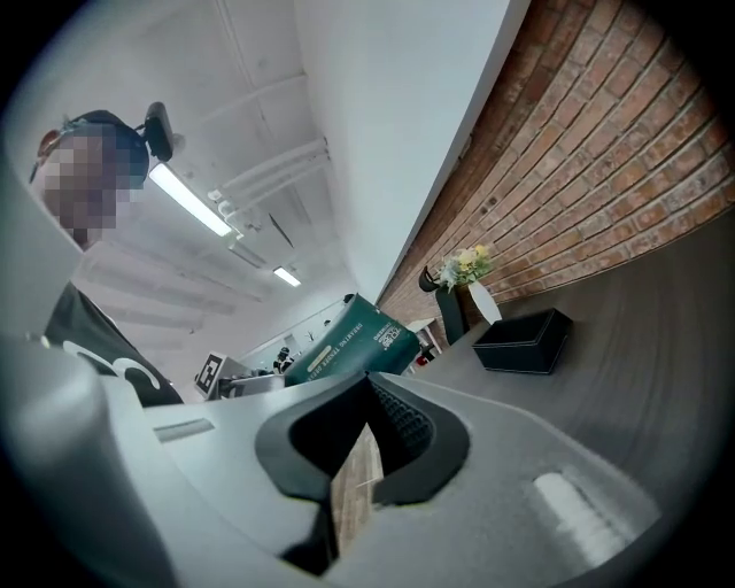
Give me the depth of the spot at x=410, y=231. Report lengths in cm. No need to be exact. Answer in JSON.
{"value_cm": 107}
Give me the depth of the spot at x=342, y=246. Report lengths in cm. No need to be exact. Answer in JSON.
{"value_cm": 370}
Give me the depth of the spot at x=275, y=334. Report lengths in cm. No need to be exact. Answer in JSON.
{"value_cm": 445}
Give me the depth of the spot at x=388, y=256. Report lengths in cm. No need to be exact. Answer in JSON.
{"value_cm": 166}
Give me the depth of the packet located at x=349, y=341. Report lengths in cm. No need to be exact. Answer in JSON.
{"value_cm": 16}
